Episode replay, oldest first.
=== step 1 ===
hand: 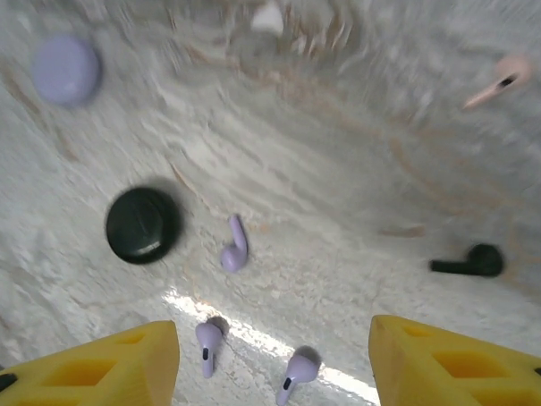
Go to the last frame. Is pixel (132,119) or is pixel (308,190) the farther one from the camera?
pixel (132,119)
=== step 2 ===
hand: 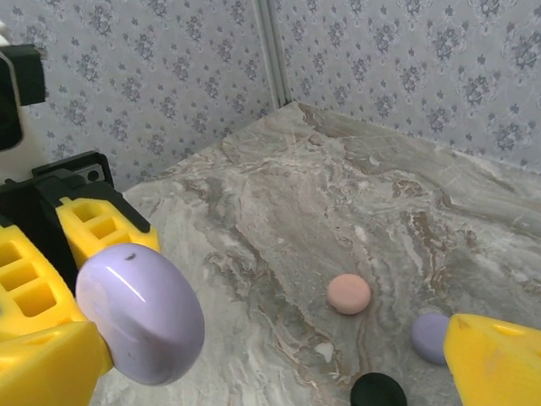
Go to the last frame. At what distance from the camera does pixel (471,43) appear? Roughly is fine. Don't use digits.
twenty inches
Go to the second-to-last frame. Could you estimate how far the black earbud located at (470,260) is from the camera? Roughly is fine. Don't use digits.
seven inches
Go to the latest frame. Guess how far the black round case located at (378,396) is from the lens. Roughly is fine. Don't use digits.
twelve inches
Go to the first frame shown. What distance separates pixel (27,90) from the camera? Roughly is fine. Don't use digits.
ten inches
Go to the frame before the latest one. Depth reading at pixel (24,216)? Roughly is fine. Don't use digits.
ten inches
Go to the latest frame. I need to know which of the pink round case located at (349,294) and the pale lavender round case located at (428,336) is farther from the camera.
the pink round case
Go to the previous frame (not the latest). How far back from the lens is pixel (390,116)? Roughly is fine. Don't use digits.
seven inches
